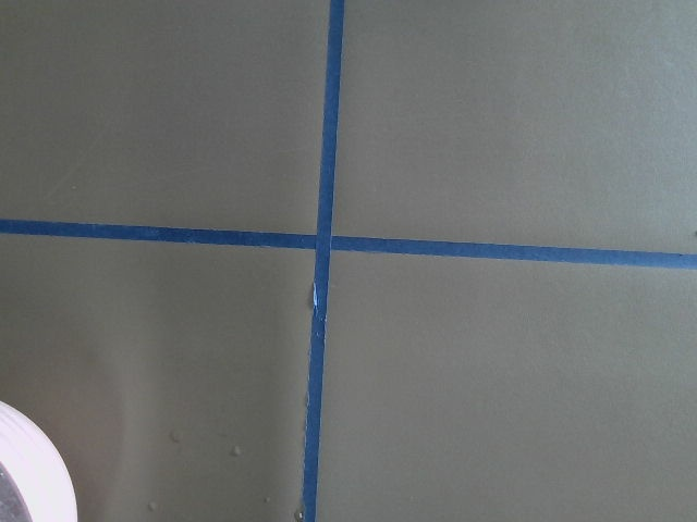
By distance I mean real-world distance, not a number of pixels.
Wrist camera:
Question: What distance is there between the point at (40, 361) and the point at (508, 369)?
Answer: About 12.9 inches.

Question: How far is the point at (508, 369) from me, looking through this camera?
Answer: About 13.8 inches.

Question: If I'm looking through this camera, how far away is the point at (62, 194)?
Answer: About 13.9 inches.

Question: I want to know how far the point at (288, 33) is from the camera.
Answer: About 13.9 inches.

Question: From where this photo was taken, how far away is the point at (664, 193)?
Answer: About 13.8 inches.

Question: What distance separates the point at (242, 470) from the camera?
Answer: About 13.9 inches.

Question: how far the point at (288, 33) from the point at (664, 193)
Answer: About 11.3 inches.

